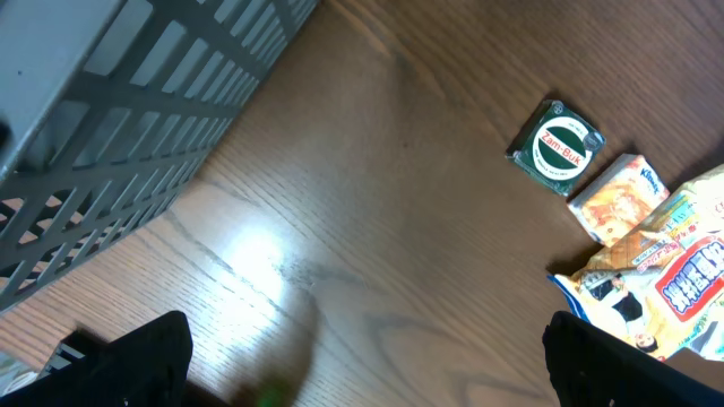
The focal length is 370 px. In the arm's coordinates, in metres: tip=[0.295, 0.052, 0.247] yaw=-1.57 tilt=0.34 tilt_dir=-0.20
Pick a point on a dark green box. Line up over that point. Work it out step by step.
Dark green box: pixel (557, 146)
Where the gripper would land: (345, 206)
Gap right in the picture: about 0.189 m
Gap up in the picture: about 0.058 m
Picture right, in the arm's axes = (cos(yaw), sin(yaw)) = (cos(-1.57), sin(-1.57)) = (0.001, -1.000)
Picture up, in the arm's axes = (-sin(yaw), cos(yaw)) = (1.000, 0.001)
Move = gap right * picture right + gap up * picture up = 0.189 * (0.001, -1.000) + 0.058 * (1.000, 0.001) = (0.058, -0.189) m
New position = tip + move = (0.295, 0.052) + (0.058, -0.189) = (0.353, -0.137) m
Distance to move = sqrt(0.058^2 + (-0.189)^2) = 0.198 m
Lined up already (within 0.02 m)? 0.198 >= 0.02, so no
